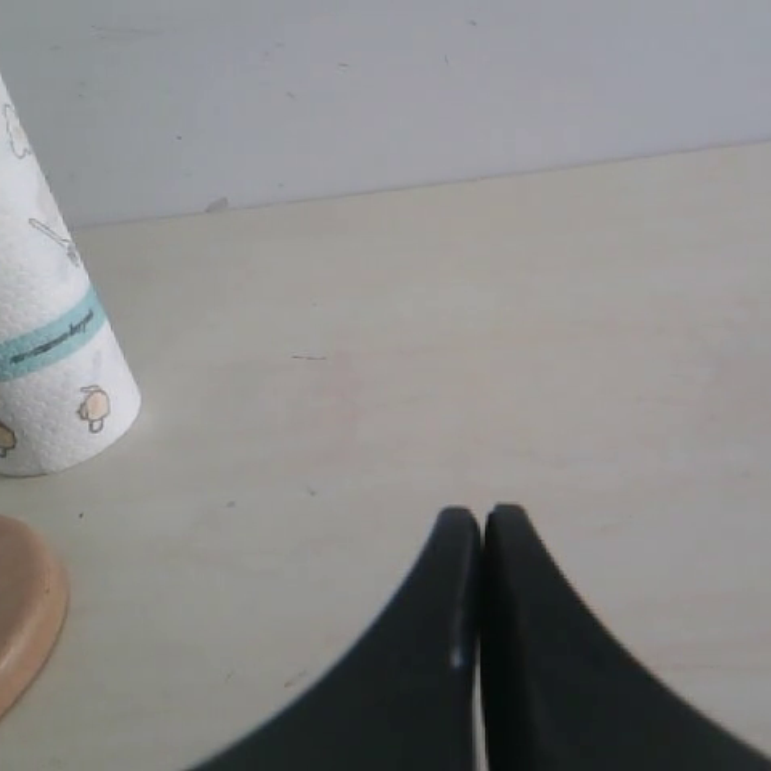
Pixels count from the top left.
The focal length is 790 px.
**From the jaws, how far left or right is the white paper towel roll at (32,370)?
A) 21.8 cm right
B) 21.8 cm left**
B

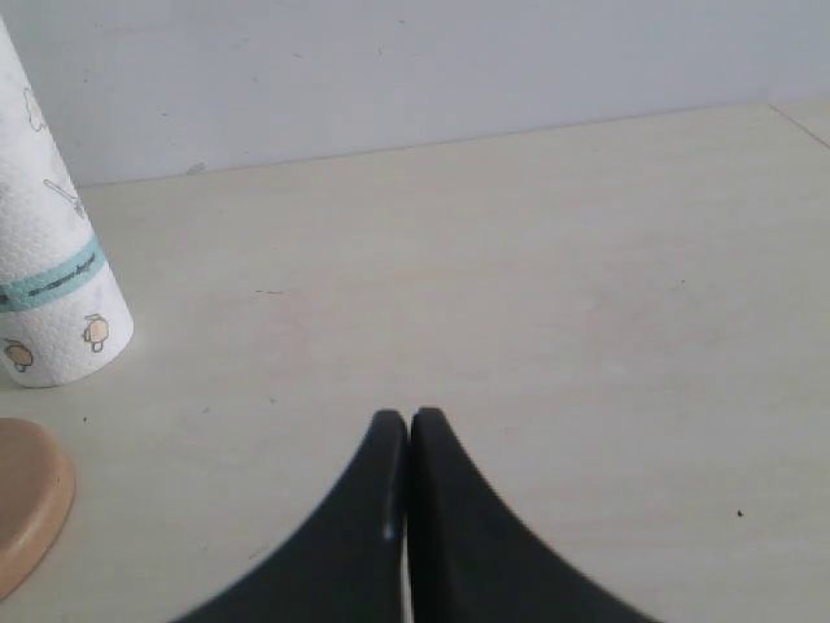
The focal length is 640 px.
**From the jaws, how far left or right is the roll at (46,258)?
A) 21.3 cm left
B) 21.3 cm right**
A

